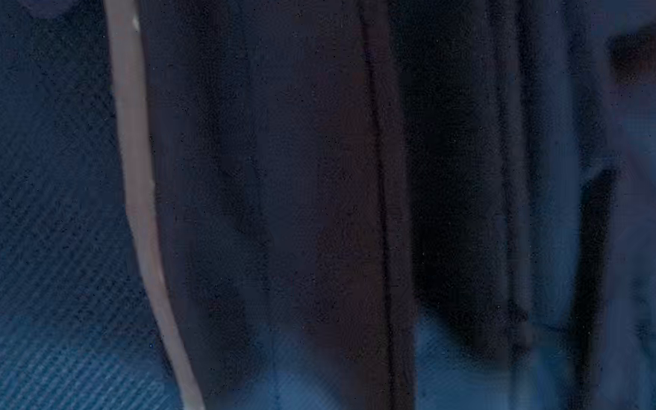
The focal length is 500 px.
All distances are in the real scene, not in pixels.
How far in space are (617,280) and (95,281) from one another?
0.12m

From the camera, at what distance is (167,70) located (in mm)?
105

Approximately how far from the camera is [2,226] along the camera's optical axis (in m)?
0.13

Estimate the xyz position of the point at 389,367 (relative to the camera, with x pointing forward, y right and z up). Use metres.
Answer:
(0.106, 0.014, -0.033)

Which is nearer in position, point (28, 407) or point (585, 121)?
point (585, 121)

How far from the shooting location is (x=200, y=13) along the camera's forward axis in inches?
4.21

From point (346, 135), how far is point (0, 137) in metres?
0.08

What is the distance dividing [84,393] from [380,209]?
85 mm

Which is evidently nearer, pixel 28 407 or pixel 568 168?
pixel 568 168

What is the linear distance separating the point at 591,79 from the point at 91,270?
0.389 feet

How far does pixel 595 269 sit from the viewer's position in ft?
0.35

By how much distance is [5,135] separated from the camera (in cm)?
12.4

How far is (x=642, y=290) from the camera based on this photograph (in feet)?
0.35

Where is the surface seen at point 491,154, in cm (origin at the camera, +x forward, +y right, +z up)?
(10.4, 3.5, 1.0)

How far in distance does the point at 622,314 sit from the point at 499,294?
0.096 ft

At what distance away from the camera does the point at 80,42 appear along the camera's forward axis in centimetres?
11.9

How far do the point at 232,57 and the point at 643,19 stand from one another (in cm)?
10.2

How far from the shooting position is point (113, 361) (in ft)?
0.41

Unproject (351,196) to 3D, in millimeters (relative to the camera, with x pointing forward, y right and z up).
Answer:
(104, 6, 1)

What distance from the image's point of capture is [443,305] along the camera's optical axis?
0.368 feet

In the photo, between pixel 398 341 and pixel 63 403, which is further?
pixel 63 403
